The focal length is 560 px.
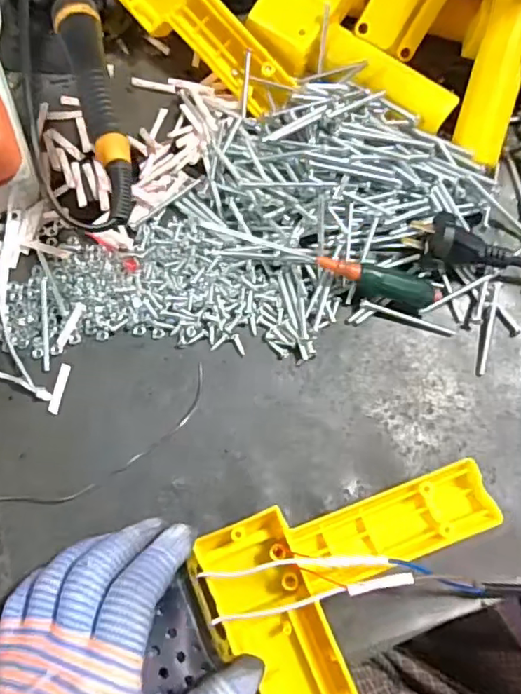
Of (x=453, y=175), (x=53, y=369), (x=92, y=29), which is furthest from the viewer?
(x=453, y=175)

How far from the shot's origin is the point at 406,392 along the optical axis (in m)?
0.336

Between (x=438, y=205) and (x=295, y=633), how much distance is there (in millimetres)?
257

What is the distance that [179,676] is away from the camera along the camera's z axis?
0.272 m

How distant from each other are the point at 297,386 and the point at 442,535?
107mm

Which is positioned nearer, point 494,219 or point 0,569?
point 0,569

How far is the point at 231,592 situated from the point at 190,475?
0.064 metres

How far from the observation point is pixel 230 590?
0.982 feet

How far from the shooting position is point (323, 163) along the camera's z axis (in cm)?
33.6

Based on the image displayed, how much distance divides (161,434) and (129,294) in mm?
86

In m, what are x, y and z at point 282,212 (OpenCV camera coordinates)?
(0.012, -0.081, 0.334)

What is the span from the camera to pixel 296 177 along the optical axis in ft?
1.114

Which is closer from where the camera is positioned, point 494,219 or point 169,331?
point 169,331

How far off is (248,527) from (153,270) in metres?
0.158

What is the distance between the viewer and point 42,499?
0.303 metres

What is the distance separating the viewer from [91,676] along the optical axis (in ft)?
0.726

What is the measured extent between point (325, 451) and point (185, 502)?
8.5 centimetres

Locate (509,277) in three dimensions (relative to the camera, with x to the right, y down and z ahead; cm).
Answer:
(14.9, -4.3, 35.5)

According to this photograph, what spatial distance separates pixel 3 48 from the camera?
1.229 feet

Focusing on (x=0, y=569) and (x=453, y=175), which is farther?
(x=453, y=175)

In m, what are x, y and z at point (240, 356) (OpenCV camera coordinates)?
(-0.013, 0.005, 0.334)

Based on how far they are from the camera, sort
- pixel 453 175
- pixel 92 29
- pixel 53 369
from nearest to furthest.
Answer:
pixel 92 29 < pixel 53 369 < pixel 453 175

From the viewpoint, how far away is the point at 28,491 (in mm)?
305
